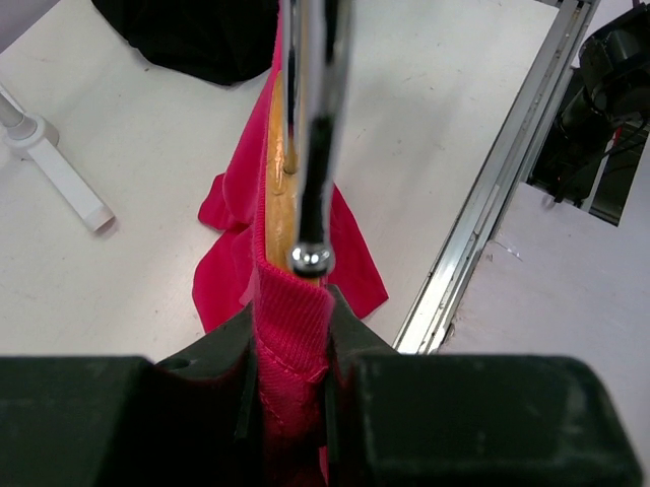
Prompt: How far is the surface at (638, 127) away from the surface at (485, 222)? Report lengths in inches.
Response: 10.1 in

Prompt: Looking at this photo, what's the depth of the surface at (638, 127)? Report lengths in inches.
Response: 20.3 in

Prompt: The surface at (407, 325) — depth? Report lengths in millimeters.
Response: 433 mm

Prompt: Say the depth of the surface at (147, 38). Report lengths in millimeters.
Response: 552 mm

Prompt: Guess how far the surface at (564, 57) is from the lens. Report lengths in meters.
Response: 0.562 m

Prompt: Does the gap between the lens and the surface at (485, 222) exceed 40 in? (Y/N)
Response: N

